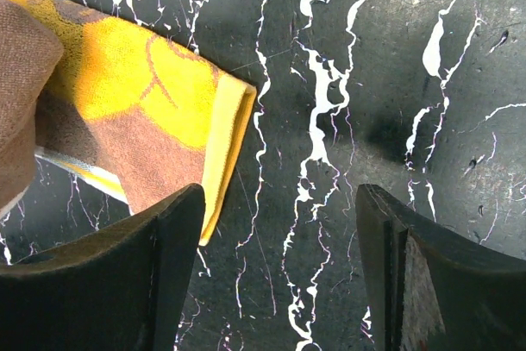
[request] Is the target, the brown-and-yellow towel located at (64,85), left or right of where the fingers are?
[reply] left
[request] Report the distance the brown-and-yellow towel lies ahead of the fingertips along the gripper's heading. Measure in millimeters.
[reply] 116 mm
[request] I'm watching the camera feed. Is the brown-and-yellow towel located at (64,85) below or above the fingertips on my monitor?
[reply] above
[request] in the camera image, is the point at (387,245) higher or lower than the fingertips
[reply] lower
